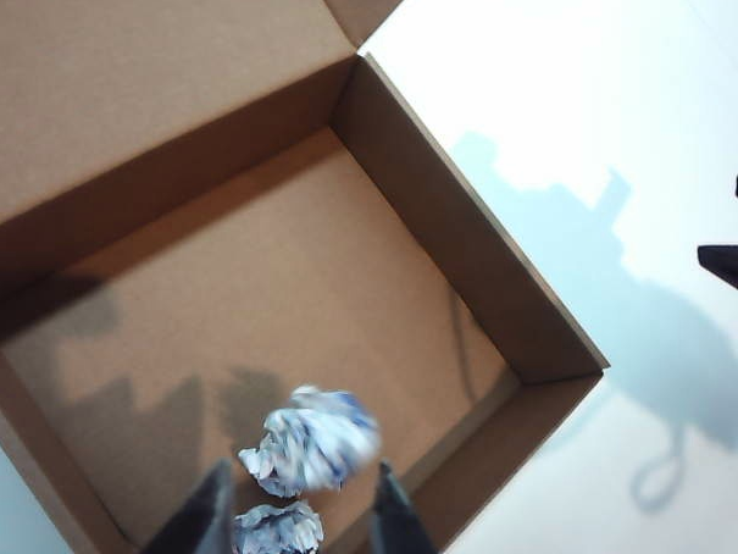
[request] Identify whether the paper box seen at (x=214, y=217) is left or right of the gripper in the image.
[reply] Left
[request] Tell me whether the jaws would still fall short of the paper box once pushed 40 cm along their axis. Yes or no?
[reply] No
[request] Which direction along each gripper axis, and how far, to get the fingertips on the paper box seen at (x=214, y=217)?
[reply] Left: 6.4 cm, down: 3.5 cm, forward: 18.8 cm
